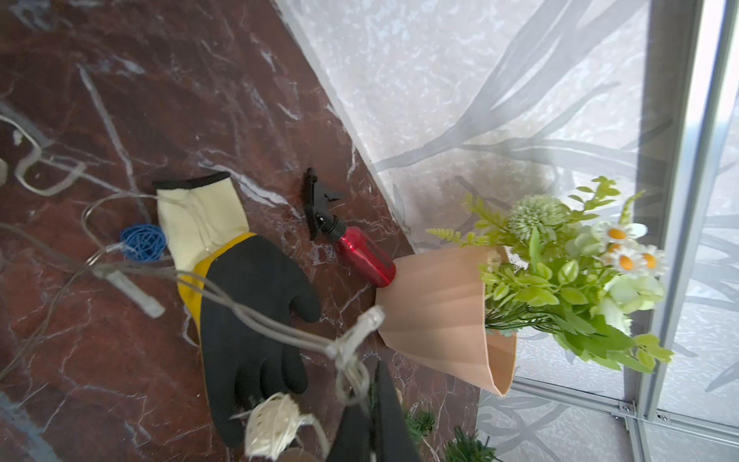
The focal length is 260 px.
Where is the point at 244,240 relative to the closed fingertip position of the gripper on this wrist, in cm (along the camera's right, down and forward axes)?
(-12.1, -4.1, 15.9)

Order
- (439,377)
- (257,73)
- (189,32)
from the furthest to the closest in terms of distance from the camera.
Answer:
1. (439,377)
2. (257,73)
3. (189,32)

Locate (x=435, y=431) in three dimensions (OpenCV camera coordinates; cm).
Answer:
(15.2, 42.0, 57.7)

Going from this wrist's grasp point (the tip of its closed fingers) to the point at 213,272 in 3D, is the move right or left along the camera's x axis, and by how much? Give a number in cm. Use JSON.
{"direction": "left", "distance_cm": 13.4}

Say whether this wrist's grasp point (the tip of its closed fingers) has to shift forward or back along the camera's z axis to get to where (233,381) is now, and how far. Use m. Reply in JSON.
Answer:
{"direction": "forward", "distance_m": 0.131}

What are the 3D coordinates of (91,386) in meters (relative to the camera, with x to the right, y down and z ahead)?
(-0.195, 0.103, 0.182)

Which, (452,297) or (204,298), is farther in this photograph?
(452,297)

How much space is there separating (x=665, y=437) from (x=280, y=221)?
1.019 metres

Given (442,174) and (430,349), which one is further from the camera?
(442,174)

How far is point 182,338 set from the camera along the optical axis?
0.226m

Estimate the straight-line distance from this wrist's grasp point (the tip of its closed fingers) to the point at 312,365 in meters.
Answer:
0.271

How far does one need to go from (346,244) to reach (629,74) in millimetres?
361

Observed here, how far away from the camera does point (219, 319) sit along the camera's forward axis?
220 millimetres

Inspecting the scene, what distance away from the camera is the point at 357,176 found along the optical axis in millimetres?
427

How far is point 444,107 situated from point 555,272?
9.86 inches

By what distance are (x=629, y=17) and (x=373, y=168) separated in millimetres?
341

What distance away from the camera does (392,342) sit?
420 millimetres

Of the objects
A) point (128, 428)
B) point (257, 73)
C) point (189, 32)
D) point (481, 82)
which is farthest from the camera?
point (481, 82)

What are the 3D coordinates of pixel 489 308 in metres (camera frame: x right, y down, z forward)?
(0.159, 0.096, 0.338)

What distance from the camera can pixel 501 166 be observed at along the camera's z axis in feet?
1.327

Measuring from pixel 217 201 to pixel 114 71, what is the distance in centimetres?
11.7

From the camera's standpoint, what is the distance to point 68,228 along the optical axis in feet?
0.589

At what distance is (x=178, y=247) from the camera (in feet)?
0.727

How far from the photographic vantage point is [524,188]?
41.3 centimetres

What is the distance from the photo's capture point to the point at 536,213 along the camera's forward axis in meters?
0.308

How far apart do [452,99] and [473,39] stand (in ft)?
0.228

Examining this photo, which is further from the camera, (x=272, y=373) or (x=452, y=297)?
(x=452, y=297)
